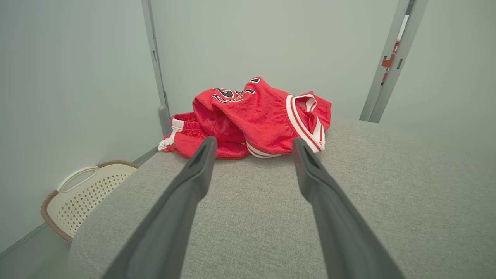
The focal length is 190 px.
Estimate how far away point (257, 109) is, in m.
0.319
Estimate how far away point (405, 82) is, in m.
0.667
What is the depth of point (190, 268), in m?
0.189
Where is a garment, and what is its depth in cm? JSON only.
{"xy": [257, 116], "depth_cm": 31.3}
